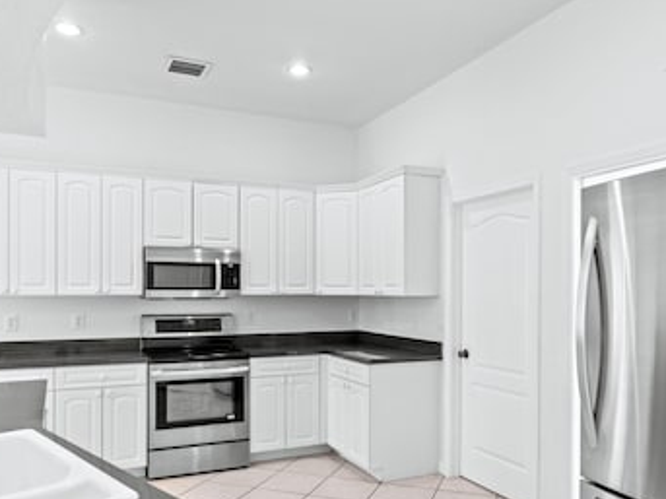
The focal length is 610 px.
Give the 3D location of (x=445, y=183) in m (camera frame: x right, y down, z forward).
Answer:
(0.84, -0.48, 4.53)

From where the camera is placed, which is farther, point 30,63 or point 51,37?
point 51,37

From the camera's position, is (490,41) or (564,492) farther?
(490,41)

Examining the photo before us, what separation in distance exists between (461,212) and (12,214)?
3.15 m

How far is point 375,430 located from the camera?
13.9ft

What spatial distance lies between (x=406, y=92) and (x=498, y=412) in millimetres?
2549

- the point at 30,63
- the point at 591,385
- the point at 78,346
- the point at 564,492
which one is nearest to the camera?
the point at 591,385

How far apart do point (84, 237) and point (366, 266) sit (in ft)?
6.97

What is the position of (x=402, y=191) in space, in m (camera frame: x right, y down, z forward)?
(0.51, -0.42, 4.44)

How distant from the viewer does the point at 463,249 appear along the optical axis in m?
4.39

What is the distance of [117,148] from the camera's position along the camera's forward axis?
195 inches

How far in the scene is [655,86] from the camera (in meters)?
2.84

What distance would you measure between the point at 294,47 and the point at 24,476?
3.09 m

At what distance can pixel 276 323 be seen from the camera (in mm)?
5394

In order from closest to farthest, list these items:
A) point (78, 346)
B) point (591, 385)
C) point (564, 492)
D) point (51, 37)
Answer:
point (591, 385) → point (564, 492) → point (51, 37) → point (78, 346)

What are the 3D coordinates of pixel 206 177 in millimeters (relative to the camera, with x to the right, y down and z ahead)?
(-1039, -584, 5086)

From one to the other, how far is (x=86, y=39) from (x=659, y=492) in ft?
12.7

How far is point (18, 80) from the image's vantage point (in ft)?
9.00

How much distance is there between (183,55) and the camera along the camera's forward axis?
4176mm

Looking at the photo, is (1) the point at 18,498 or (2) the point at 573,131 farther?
(2) the point at 573,131

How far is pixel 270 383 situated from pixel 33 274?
188cm

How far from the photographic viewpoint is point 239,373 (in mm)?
4629

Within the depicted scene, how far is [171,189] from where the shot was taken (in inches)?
186
